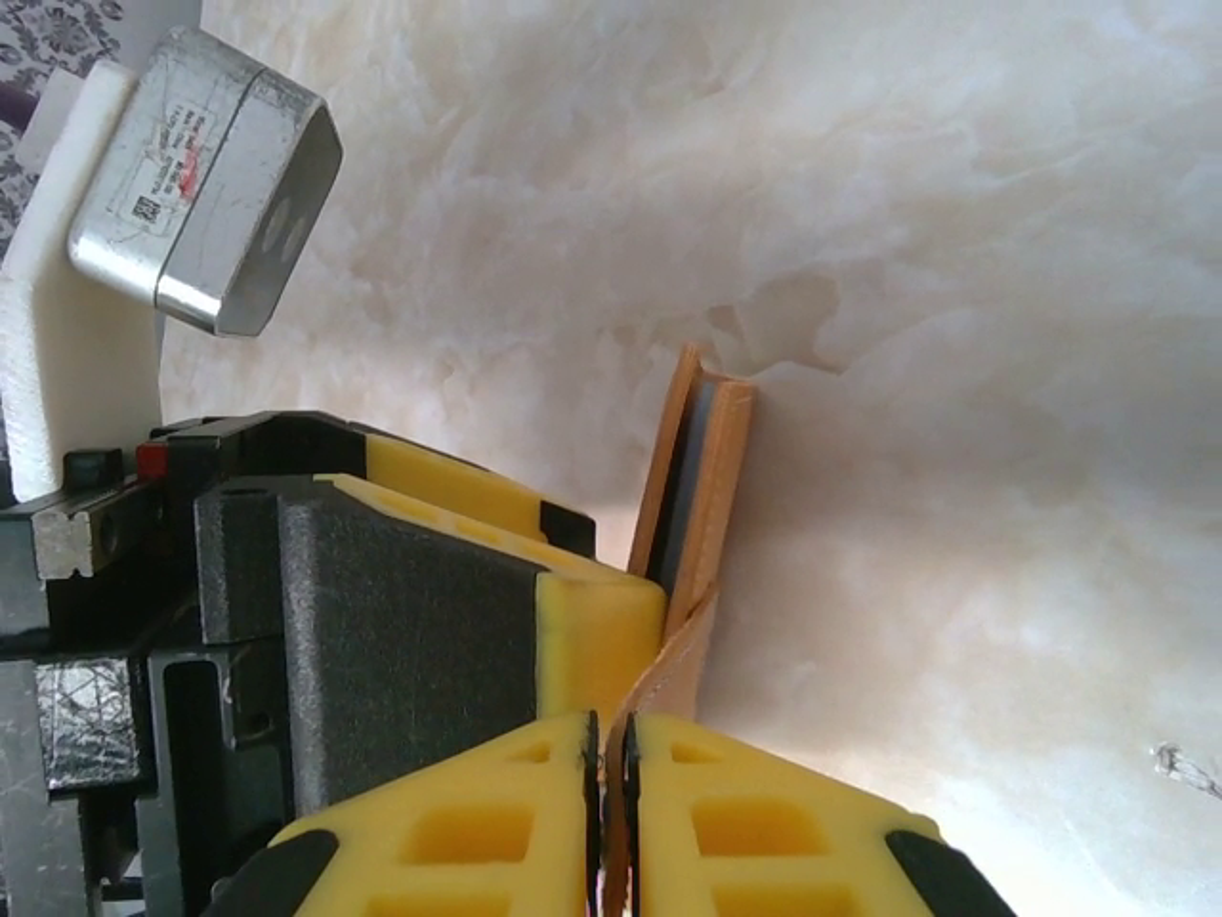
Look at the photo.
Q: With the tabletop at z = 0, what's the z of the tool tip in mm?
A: 103mm
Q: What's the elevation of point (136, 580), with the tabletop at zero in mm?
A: 135mm
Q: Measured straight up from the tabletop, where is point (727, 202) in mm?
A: 0mm
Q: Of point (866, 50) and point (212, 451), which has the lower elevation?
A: point (866, 50)
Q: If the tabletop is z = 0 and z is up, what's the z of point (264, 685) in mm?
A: 128mm
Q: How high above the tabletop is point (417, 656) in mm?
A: 114mm
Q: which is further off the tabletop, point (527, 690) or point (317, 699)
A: point (317, 699)
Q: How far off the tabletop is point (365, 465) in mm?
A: 81mm
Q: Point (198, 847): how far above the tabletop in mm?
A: 132mm
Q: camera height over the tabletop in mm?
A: 174mm
